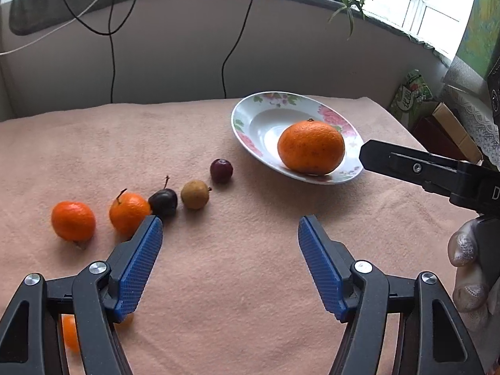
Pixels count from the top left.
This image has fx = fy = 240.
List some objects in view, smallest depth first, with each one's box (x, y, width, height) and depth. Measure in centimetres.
- orange fruit: [51, 201, 45, 41]; 15.9 cm
- orange fruit: [109, 189, 43, 49]; 17.8 cm
- brown round fruit: [180, 180, 32, 30]; 21.4 cm
- orange fruit: [277, 119, 68, 56]; 22.5 cm
- white floral plate: [231, 92, 132, 93]; 32.6 cm
- cardboard box: [412, 115, 55, 46]; 67.2 cm
- green plastic bag: [389, 70, 44, 61]; 71.3 cm

